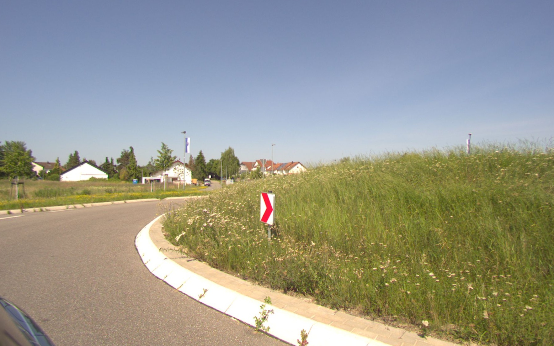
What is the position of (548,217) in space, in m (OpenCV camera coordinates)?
(3.32, 0.52, 3.88)

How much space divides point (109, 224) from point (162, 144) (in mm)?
18872

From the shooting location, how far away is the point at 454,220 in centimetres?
427

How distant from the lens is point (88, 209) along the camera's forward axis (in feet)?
56.1

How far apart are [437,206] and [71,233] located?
29.4ft

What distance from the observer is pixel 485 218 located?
13.3 feet

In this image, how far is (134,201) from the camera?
21345mm

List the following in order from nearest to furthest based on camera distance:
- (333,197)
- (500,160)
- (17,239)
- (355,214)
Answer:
(355,214), (333,197), (500,160), (17,239)

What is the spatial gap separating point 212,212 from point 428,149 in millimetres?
7091

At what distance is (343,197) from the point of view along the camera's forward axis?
20.5 feet

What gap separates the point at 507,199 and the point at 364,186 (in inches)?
86.5

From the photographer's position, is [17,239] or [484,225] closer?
[484,225]

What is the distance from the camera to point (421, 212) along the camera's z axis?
16.6 feet

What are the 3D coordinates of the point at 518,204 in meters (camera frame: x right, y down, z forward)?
(3.51, 0.44, 4.60)

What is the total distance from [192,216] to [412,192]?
19.0 ft

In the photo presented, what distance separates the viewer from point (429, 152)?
8.89 meters

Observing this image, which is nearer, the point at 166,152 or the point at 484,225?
the point at 484,225

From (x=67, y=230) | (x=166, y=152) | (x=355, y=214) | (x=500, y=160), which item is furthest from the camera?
(x=166, y=152)

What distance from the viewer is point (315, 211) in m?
5.48

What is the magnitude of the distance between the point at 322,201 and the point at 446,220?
6.99 ft

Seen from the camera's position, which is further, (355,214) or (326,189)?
(326,189)

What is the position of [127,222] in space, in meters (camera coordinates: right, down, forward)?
(-5.41, 1.72, 11.29)

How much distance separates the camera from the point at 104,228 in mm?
9550
